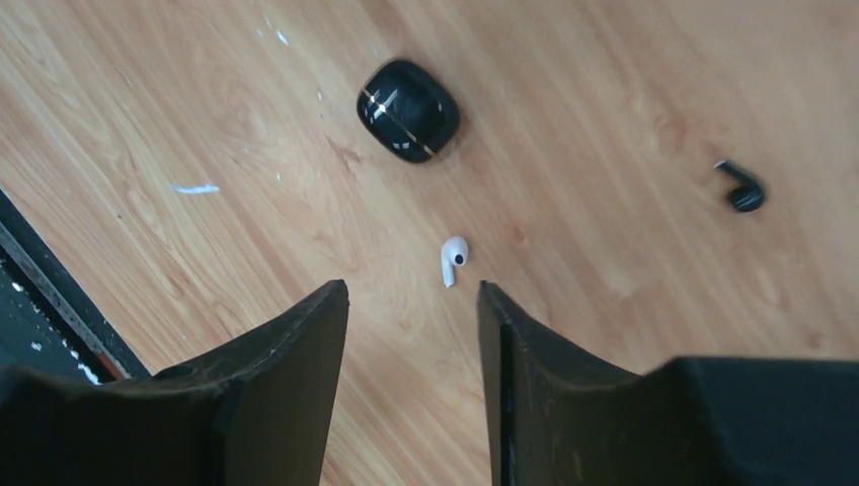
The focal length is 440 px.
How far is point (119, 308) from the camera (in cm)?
29.1
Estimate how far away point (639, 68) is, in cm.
23.2
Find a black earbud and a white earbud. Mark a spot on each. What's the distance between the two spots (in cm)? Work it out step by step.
Black earbud: at (747, 197), depth ≈ 23.3 cm
White earbud: at (455, 248), depth ≈ 25.2 cm
Difference in the image plane ≈ 15.9 cm
Depth difference = 25.2 − 23.3 = 1.9 cm
Total distance = √(difference in the image plane² + depth difference²) = √(15.9² + 1.9²) = 16.0 cm
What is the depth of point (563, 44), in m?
0.23
